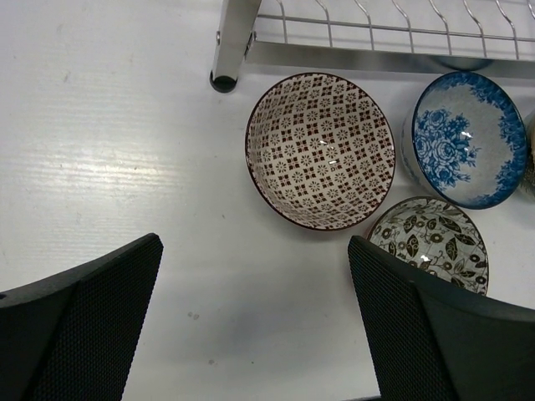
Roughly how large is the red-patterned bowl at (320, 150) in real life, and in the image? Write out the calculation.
True size ≈ 11.2 cm
Edge pixels: (320, 73), (320, 230)
Size in pixels = 230 − 73 = 157 px
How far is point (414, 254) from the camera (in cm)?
30.1
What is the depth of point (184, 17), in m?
0.28
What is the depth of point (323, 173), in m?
0.28
